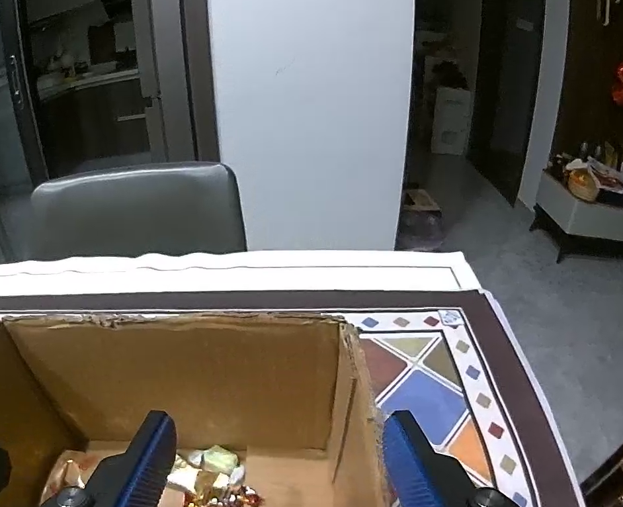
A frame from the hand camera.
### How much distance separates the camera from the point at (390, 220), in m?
Approximately 1.395 meters.

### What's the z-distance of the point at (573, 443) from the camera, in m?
The camera is 1.040 meters from the point at (573, 443).

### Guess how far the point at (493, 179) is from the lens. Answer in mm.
Looks like 2831 millimeters.

